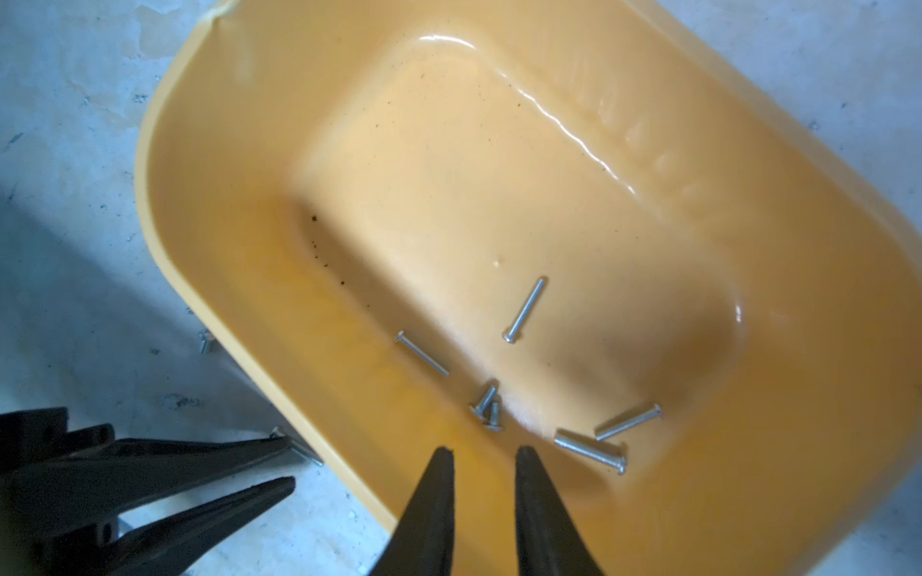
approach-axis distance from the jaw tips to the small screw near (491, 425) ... 5.1 centimetres
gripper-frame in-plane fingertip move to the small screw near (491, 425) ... right 1.2 centimetres / down 4.0 centimetres
